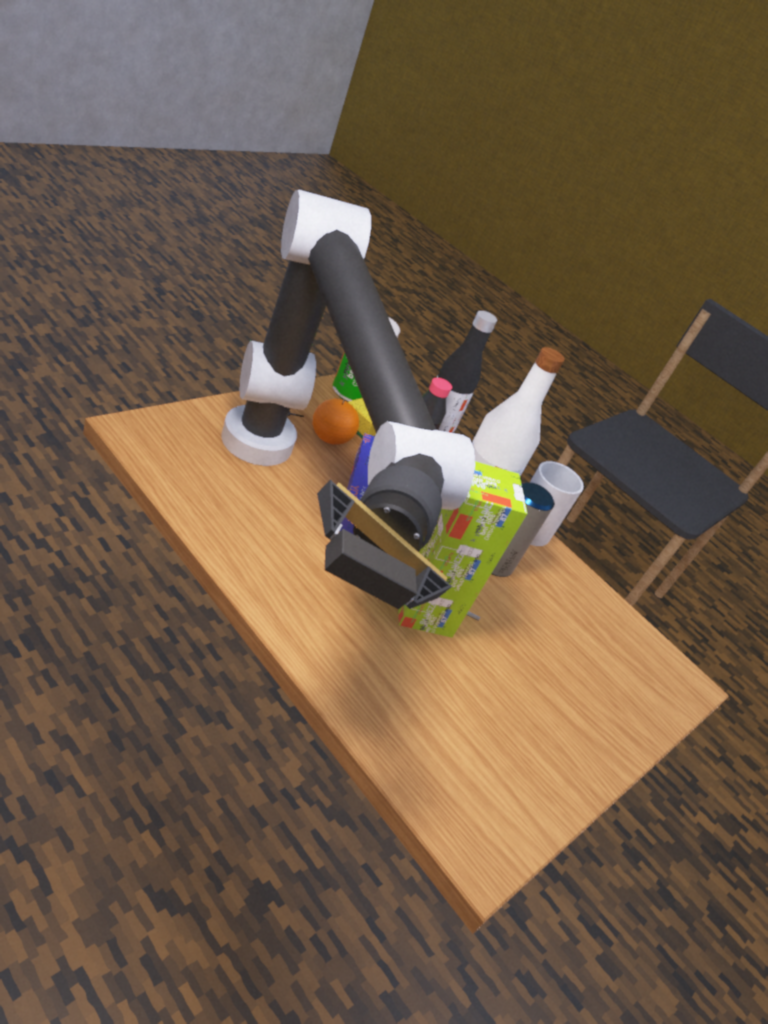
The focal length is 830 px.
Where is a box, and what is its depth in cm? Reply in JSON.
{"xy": [469, 547], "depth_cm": 91.4}
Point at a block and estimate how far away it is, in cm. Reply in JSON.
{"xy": [370, 569], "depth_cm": 64.2}
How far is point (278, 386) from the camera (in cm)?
106.1
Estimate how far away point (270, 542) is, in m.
1.028
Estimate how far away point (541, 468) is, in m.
1.188
